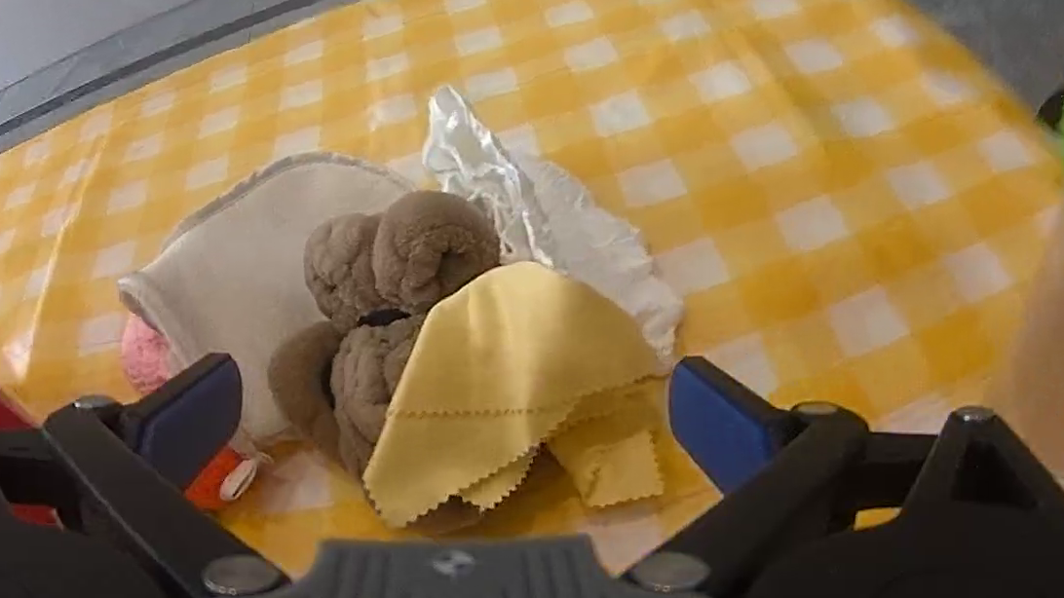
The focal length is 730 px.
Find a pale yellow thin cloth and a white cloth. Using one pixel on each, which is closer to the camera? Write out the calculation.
Pale yellow thin cloth: pixel (519, 362), depth: about 22.5 cm
White cloth: pixel (227, 280), depth: about 29.7 cm
Compare the depths: 22.5 < 29.7
Answer: pale yellow thin cloth
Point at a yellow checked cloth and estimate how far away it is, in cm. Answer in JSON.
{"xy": [839, 191], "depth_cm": 30.4}
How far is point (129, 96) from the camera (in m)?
0.54
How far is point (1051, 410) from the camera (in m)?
0.11
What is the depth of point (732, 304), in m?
0.28
